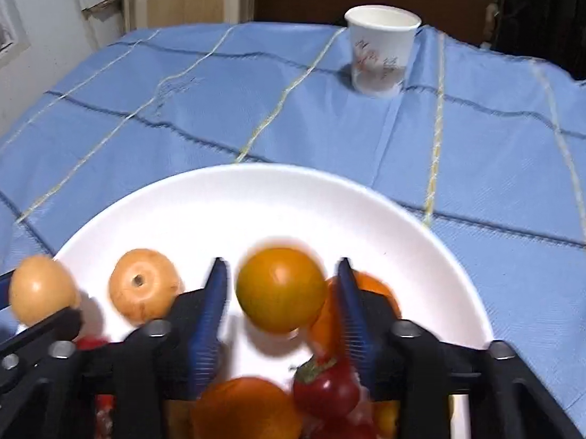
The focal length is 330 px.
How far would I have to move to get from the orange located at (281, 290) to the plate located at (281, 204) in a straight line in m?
0.097 metres
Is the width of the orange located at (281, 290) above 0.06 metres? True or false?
false
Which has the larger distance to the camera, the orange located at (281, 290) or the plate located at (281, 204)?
the plate
